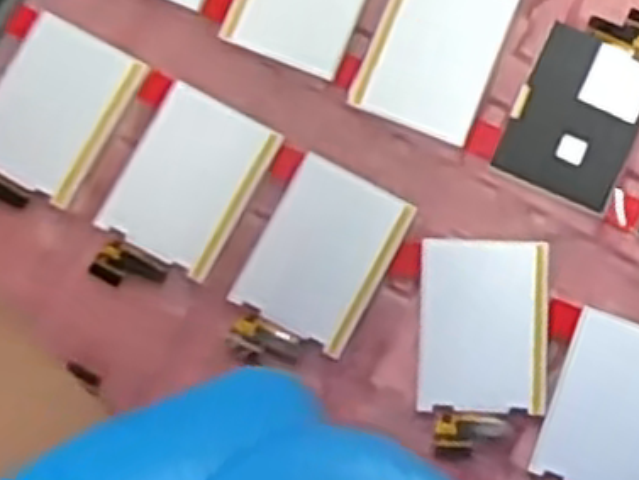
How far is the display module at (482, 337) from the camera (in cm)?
30.9
